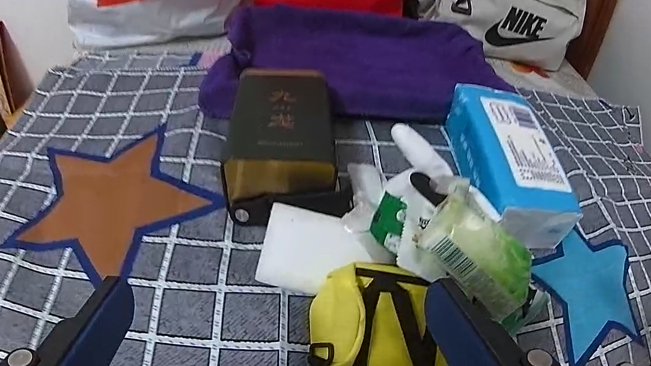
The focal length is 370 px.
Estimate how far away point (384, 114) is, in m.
0.359
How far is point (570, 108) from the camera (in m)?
0.433
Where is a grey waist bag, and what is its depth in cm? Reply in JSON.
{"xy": [507, 12], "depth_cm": 45.0}
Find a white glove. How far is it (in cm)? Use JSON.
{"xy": [422, 151], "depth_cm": 26.1}
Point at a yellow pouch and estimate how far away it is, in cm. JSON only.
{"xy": [374, 338], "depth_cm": 19.6}
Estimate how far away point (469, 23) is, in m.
0.478
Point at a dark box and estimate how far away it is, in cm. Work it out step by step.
Location: (279, 133)
Edge pixels: (227, 139), (332, 128)
Size in the image = √((332 − 227)² + (139 − 128)²) = 106 px
Actual size ≈ 7.6 cm
Depth = focal length × actual size ÷ size in the image = 370 × 7.6 ÷ 106 = 26.5 cm
